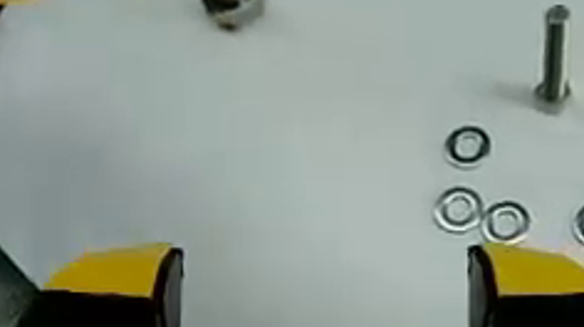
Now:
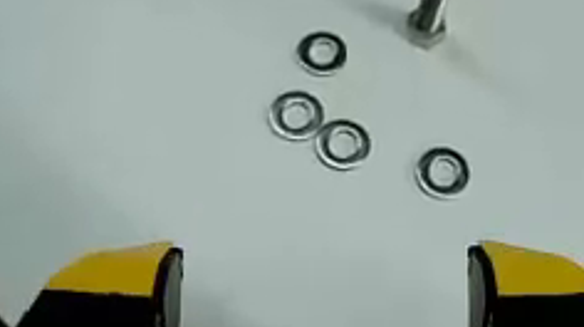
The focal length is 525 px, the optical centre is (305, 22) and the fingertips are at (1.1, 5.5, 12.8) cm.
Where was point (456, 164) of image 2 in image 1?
out of view
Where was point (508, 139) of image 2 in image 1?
out of view
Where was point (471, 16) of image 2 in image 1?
out of view
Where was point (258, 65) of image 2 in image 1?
[412, 172]
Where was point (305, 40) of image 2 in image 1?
[450, 139]
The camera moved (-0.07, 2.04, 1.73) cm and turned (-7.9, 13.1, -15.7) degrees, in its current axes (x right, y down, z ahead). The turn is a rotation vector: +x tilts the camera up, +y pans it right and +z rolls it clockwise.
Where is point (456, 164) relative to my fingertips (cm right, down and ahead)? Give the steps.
Match in image 1: out of view, so can't triangulate
Depth by eye ≈ 18.0 cm
Right of the camera ≈ 5.5 cm
Down from the camera ≈ 5.2 cm
Offset = (right, down, depth) − fingertips = (5.5, 5.2, 18.0) − (1.1, 5.5, 12.8) = (4.4, -0.3, 5.2) cm
Between the fingers? no
